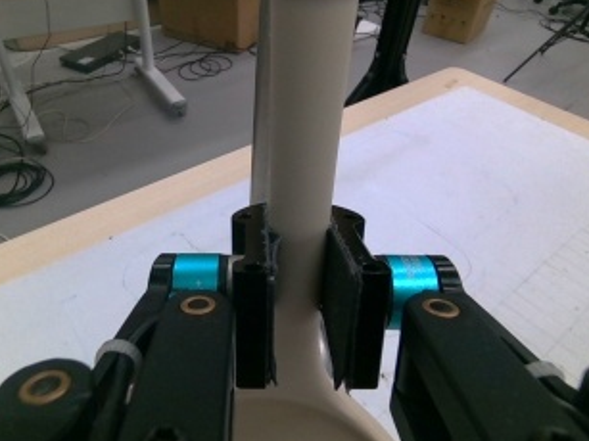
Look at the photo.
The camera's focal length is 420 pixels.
Estimate the true distance between the point at column 547, row 140 and the point at column 417, row 29. (in cm)
Answer:
The direct distance between the point at column 547, row 140 and the point at column 417, row 29 works out to 255 cm.
Range to the point at column 227, row 22, in cm?
Answer:
From the viewpoint of this photo, the point at column 227, row 22 is 216 cm away.
How far does the point at column 423, row 114 lie from the point of view of this shot, in cm?
Answer:
The camera's distance to the point at column 423, row 114 comes out to 62 cm.
Checking: how far is the point at column 217, row 83 from the point at column 419, row 315, in cm?
Answer:
The distance of the point at column 217, row 83 from the point at column 419, row 315 is about 207 cm.
Is the separation between the point at column 417, row 29 and the camera under 400 cm?
Answer:
yes
Would you say the point at column 547, row 140 is behind the point at column 217, row 83, depth-wise, from the camera's view?
Answer:
no
How far is the point at column 430, row 303 away from the point at column 227, row 22, in cm?
Answer:
Straight-line distance, the point at column 430, row 303 to the point at column 227, row 22: 238 cm.
Are the camera and the point at column 419, row 315 more than 3 cm apart?
Answer:
yes
